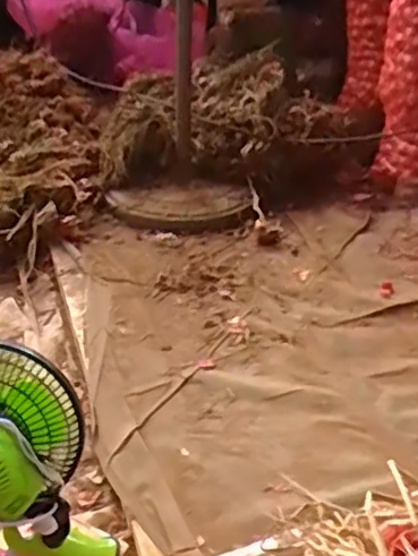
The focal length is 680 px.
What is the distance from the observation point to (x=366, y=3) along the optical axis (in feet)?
6.407

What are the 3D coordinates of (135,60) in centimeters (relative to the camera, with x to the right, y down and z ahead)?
(-24.4, -69.3, 229.9)

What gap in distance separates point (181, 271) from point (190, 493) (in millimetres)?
598

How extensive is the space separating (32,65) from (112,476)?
148.8 centimetres

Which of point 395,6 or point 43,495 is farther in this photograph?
point 395,6

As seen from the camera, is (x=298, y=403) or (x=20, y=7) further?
(x=20, y=7)

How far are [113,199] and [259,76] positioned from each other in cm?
51.4

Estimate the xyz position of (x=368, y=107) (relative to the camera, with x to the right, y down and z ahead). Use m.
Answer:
(0.436, -0.464, 2.018)

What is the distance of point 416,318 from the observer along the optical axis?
1.396 metres

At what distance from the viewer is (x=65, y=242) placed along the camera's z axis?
1.578 meters

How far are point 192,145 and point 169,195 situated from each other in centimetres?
14.9

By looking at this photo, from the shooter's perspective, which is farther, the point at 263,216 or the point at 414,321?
the point at 263,216

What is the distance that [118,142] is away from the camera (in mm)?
1797

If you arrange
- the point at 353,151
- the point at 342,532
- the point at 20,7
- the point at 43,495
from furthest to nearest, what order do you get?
the point at 20,7 > the point at 353,151 > the point at 43,495 > the point at 342,532

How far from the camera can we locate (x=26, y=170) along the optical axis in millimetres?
1666

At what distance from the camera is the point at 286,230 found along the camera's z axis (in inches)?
64.46

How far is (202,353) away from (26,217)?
567 mm

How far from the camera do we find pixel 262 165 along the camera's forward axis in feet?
5.773

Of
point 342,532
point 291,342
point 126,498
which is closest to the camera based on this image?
point 342,532

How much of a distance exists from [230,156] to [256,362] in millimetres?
671

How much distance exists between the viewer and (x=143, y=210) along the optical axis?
1.649m

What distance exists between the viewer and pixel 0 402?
2.384ft

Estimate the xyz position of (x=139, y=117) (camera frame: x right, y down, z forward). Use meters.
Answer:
(-0.181, -0.407, 1.808)
